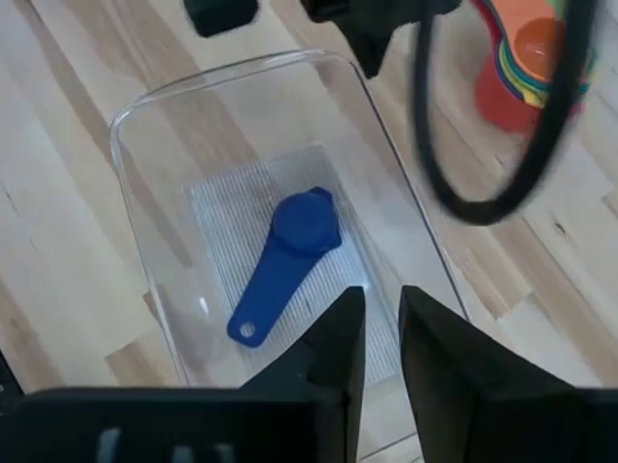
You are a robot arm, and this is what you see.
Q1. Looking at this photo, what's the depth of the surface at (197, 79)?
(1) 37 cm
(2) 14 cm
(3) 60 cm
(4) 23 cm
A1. 1

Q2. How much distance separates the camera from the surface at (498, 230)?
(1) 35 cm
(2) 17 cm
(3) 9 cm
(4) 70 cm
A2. 1

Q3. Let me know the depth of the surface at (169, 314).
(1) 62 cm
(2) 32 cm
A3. 2

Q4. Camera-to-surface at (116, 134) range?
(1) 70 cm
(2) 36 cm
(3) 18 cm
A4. 2

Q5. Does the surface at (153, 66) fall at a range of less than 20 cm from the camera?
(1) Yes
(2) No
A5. 2

